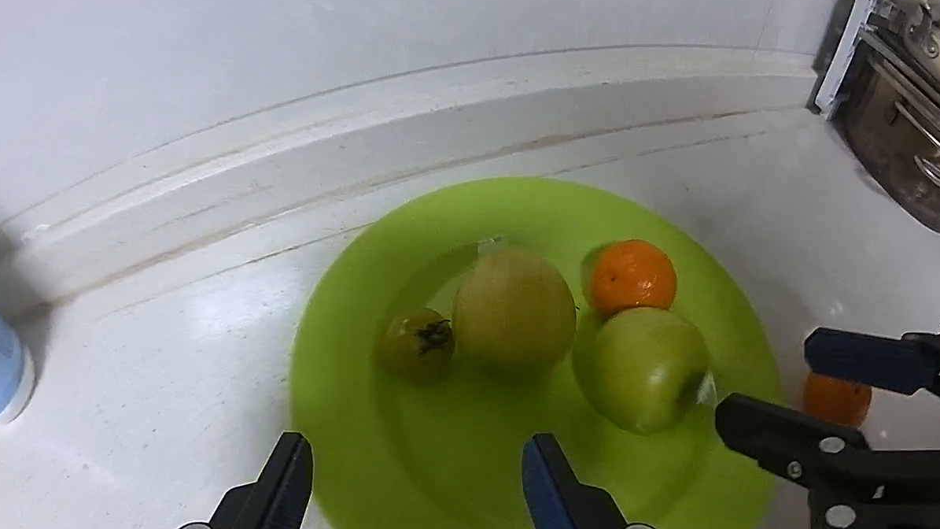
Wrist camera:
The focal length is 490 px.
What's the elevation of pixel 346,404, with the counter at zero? 1.7 centimeters.
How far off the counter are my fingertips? 6.2 centimeters.
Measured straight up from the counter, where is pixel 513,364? 1.9 centimeters.
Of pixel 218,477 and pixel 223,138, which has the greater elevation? Pixel 223,138.
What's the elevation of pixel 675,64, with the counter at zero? 4.9 centimeters.
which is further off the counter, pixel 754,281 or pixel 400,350 Pixel 400,350.
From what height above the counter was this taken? 19.0 centimeters.
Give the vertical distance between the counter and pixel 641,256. 4.1 centimeters.
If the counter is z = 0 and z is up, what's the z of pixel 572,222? 1.6 centimeters.
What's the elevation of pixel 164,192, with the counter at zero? 4.2 centimeters.
